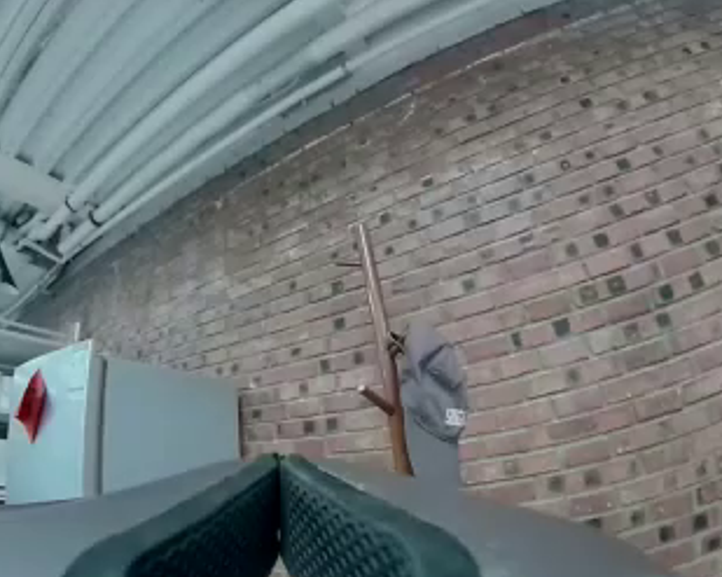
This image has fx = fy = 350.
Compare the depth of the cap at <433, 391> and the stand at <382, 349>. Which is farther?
stand
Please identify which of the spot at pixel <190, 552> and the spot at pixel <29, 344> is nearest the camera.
spot at pixel <190, 552>
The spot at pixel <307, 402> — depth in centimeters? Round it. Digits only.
104
